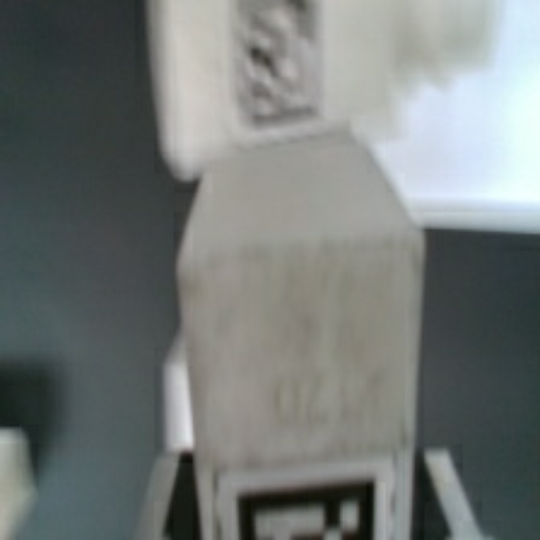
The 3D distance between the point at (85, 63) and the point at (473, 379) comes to 16.2 centimeters.
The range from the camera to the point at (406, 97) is 13.1 centimeters.
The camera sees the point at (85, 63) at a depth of 13.6 centimeters.
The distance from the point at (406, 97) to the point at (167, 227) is 9.1 centimeters.
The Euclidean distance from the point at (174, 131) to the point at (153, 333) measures 6.5 centimeters.
